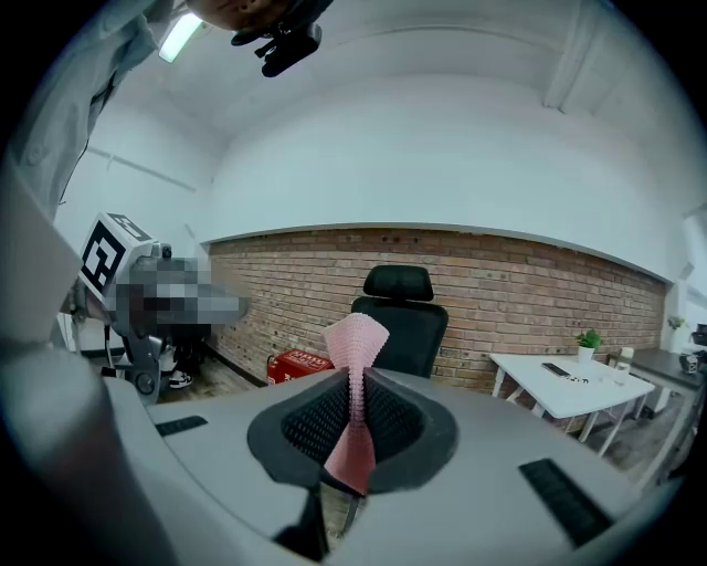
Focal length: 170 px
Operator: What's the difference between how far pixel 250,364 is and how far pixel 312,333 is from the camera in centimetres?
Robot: Approx. 20.7 centimeters.
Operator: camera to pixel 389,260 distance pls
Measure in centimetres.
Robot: Approx. 106.0 centimeters.
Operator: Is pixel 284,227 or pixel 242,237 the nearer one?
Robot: Pixel 284,227.
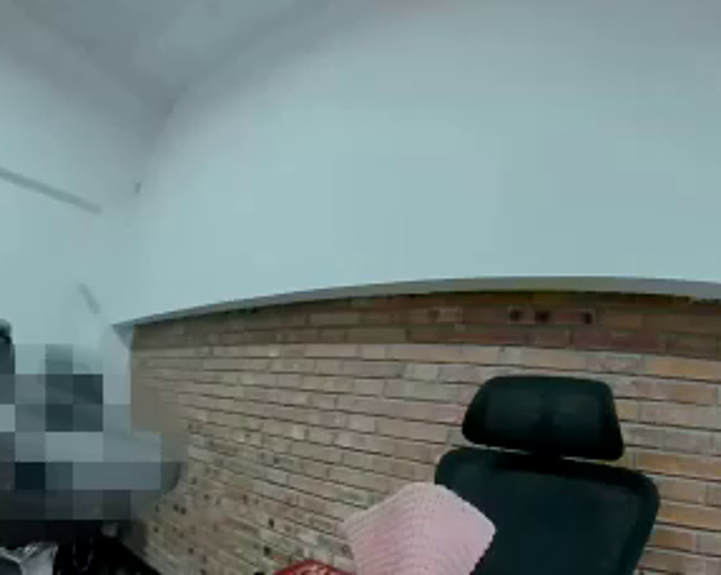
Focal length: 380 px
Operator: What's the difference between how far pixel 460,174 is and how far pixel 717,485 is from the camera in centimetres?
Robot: Approx. 58.4 centimeters.
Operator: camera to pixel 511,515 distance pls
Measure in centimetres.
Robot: Approx. 71.8 centimeters.
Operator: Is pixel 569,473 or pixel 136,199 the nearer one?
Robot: Pixel 569,473.
